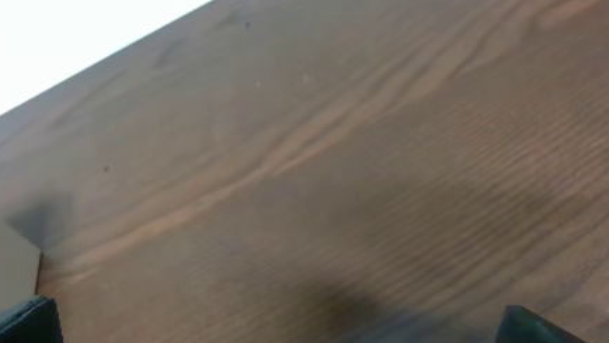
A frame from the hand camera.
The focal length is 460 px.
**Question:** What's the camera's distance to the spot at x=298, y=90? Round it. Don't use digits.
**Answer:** thirty-nine centimetres

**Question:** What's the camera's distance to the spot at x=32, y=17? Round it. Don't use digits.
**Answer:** fifty-one centimetres

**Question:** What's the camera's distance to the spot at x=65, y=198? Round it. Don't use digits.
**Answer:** thirty-nine centimetres

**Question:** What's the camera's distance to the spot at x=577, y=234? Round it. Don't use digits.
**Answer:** twenty-four centimetres

